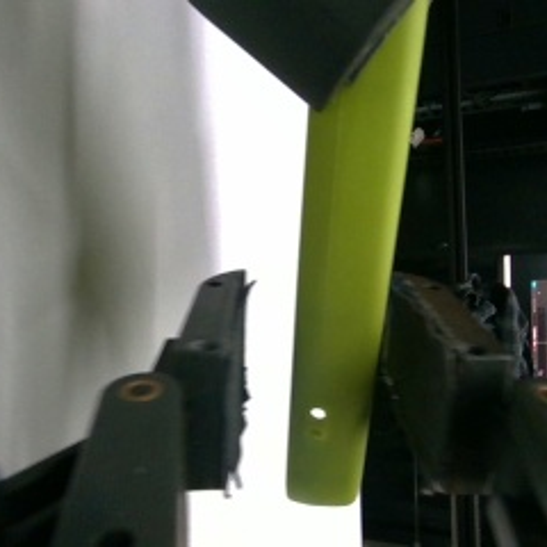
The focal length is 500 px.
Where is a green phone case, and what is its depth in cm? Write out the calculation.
Location: (361, 128)
Edge pixels: (301, 242), (394, 255)
Size in the image = √((394 - 301)² + (255 - 242)²) = 94 px
Actual size ≈ 1.6 cm
Distance from the camera = focal length · actual size / size in the image = 500 · 1.6 / 94 = 8.5 cm
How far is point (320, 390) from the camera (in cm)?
9.1
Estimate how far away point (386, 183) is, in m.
0.081
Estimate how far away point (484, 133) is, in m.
1.562
